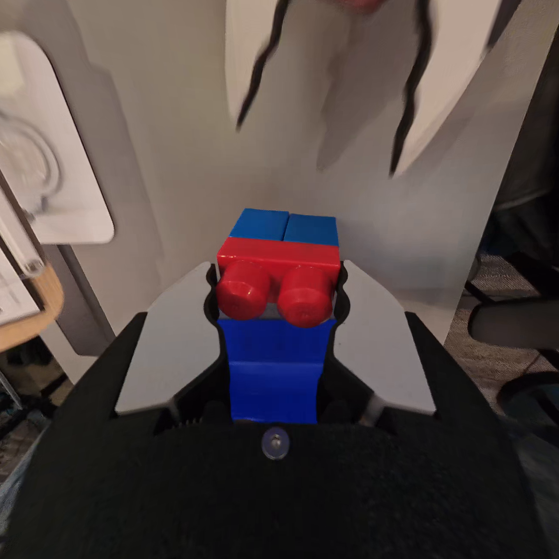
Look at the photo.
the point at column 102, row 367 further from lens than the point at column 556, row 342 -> No
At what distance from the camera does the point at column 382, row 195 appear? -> 275 mm
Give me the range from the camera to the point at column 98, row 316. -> 434 mm
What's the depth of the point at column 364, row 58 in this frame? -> 221 mm
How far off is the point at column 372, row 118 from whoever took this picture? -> 242 mm
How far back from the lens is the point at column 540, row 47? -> 202 mm
